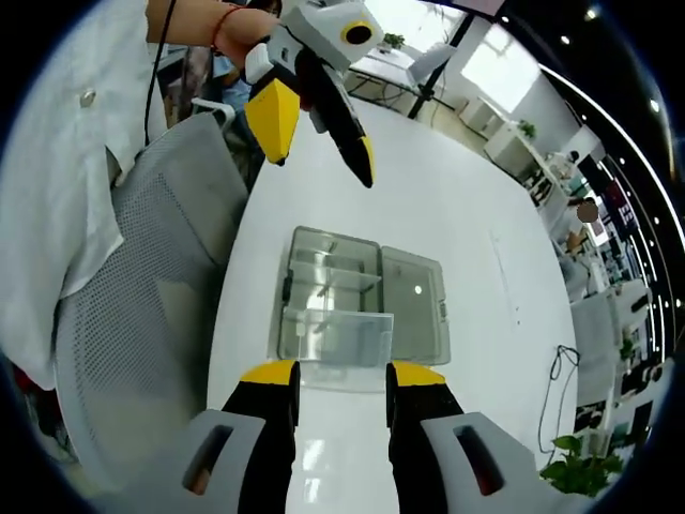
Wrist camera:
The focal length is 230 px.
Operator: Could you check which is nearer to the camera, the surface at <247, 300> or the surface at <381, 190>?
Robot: The closer one is the surface at <247, 300>.
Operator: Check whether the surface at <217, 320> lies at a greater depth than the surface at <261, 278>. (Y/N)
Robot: N
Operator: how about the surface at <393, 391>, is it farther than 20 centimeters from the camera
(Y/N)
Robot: N
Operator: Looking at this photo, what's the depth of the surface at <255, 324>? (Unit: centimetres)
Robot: I'd say 25 centimeters.
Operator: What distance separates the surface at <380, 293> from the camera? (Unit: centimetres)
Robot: Depth: 27 centimeters.
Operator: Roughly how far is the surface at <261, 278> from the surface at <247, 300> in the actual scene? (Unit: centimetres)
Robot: Estimated: 3 centimeters.
